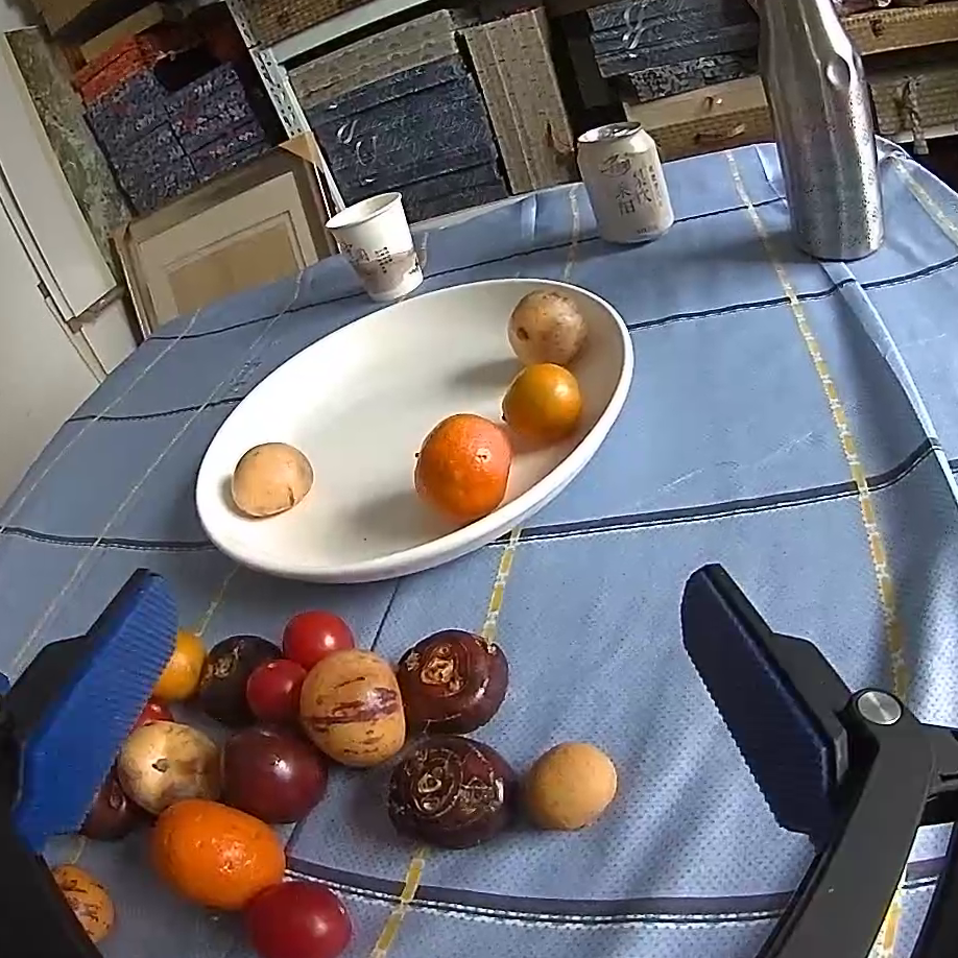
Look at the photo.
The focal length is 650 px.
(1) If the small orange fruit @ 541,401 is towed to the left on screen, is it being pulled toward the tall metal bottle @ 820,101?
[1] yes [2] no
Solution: [2] no
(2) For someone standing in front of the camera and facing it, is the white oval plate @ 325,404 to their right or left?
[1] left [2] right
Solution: [2] right
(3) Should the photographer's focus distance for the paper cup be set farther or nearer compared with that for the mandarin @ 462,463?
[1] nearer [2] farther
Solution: [2] farther
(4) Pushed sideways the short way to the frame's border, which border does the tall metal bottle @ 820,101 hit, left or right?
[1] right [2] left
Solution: [1] right
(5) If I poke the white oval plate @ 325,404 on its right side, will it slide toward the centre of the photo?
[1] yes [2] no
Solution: [2] no
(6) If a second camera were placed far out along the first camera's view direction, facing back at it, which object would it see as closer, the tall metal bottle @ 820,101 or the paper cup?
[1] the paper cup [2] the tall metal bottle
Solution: [1] the paper cup
